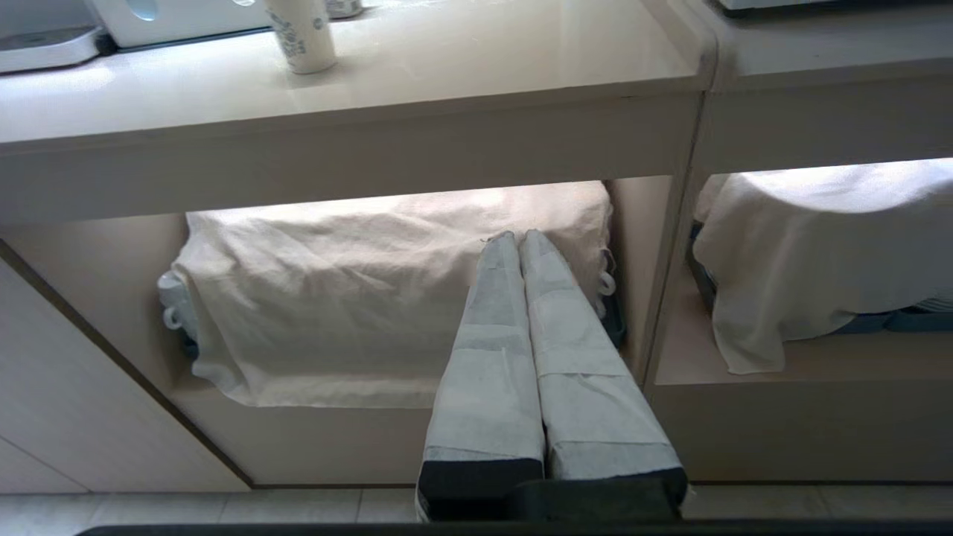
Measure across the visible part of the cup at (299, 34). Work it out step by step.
Physical size ≈ 5.6 cm
Edge pixels: (276, 38), (330, 29)
Size in pixels = √((330 − 276)² + (38 − 29)²) = 55 px
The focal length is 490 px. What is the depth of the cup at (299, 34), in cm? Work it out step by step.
Distance = focal length × physical size / size in pixels = 490 × 5.6 / 55 = 49.9 cm
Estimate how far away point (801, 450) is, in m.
0.897
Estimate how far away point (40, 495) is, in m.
1.189
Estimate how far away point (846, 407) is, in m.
0.786
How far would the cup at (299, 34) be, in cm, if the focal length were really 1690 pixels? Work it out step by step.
Distance = focal length × physical size / size in pixels = 1690 × 5.6 / 55 = 172.1 cm
